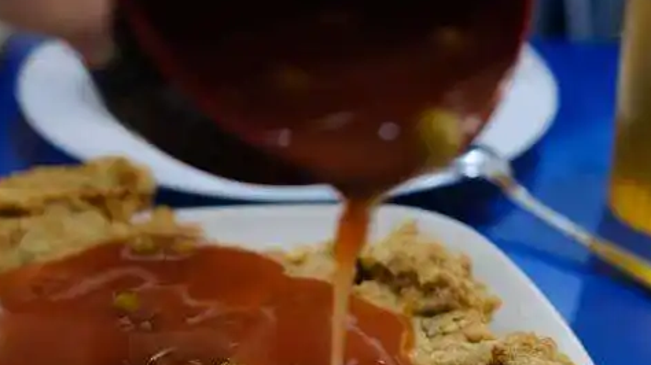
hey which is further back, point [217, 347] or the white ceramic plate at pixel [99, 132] The white ceramic plate at pixel [99, 132].
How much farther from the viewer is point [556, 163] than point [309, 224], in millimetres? Approx. 104 mm.
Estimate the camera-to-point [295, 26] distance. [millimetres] Approx. 444 mm.
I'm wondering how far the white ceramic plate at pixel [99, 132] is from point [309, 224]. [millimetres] Approx. 129 mm.
